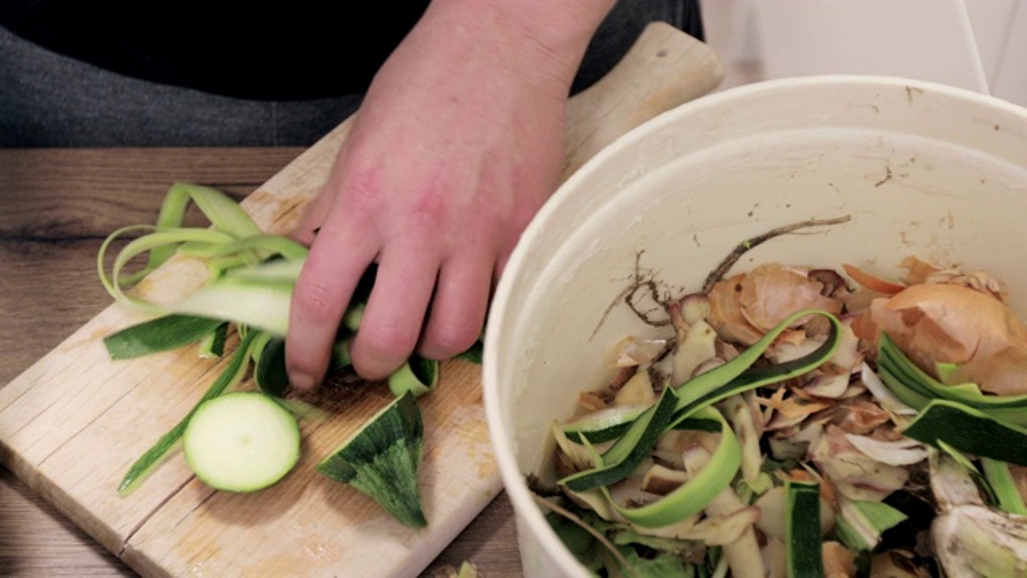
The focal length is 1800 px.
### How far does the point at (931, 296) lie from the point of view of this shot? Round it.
Around 67cm.

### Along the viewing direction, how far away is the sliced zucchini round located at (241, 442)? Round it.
It's about 77cm away.

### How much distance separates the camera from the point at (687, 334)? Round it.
Close to 70cm.

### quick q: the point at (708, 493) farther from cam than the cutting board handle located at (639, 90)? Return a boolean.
false

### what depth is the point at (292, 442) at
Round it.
Its depth is about 78cm.

